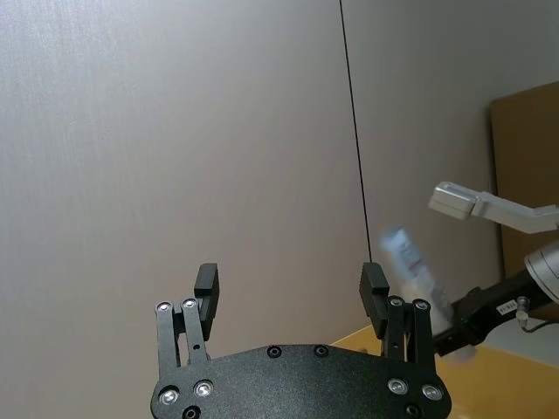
In this image, the depth of the spot at (296, 311) is roughly 20 inches.
Measured from the camera, the spot at (288, 127) is 20 inches away.
The distance from the camera to the spot at (374, 58) is 24 inches.
The spot at (354, 391) sits 4 inches from the camera.
The estimated depth of the spot at (105, 65) from the camera is 14 inches.
The spot at (41, 280) is at a depth of 13 inches.
The spot at (348, 358) appears at a camera distance of 5 inches.
